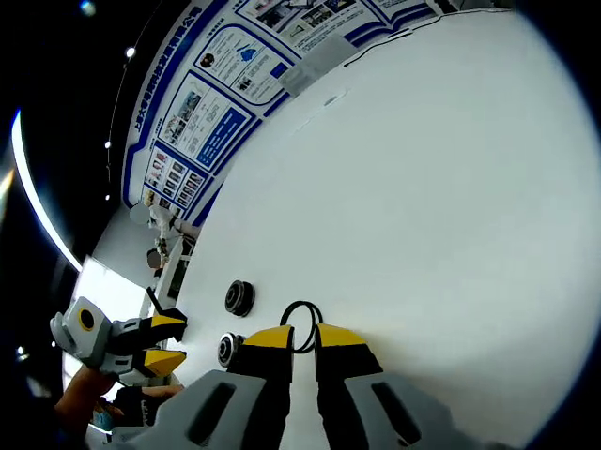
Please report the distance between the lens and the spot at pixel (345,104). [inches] Around 12.7in
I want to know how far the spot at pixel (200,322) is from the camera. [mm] Around 307mm
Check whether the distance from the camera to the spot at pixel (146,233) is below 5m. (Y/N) Y
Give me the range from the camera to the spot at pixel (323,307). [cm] Around 14.0cm
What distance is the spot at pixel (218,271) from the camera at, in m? Around 0.352m
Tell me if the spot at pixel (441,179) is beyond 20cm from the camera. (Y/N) N
